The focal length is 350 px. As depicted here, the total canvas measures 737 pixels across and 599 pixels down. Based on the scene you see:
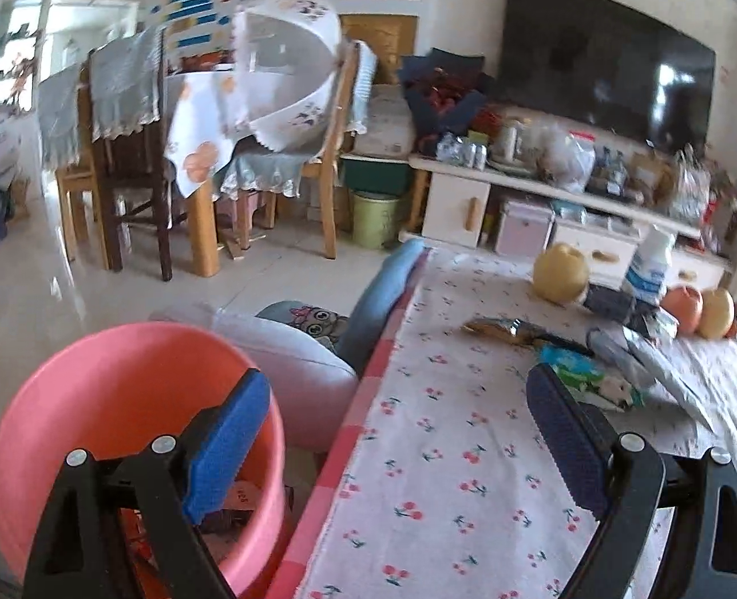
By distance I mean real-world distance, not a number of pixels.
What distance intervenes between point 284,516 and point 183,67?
2043 millimetres

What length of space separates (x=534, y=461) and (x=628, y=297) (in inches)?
9.37

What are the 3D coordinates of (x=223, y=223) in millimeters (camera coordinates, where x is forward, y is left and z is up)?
(1615, 727, 364)

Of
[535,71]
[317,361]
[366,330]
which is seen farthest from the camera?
[535,71]

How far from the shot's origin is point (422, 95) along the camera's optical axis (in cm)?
122.1

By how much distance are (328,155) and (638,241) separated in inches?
54.35

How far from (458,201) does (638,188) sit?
0.935 meters

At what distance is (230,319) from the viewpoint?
311 millimetres

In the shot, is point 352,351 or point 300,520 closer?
point 300,520

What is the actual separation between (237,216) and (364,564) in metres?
1.576

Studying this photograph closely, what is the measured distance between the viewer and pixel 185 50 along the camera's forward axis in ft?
5.206

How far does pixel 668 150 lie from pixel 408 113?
4.399ft

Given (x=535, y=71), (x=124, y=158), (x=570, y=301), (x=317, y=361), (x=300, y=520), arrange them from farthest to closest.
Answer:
(x=535, y=71)
(x=124, y=158)
(x=570, y=301)
(x=317, y=361)
(x=300, y=520)

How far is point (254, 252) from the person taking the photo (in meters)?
1.509

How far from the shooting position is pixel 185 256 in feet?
4.637

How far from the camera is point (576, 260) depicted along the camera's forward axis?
1.280ft

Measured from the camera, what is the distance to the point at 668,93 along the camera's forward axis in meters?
1.005

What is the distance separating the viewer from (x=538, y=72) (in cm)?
119.6

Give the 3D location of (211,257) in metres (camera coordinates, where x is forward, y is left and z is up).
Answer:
(1.269, 0.616, 0.155)

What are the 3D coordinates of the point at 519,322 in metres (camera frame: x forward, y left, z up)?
(0.333, -0.152, -0.025)

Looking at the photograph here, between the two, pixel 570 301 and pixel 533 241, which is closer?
pixel 570 301

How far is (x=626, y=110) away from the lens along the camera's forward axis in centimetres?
113.9

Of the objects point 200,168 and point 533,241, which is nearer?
point 200,168
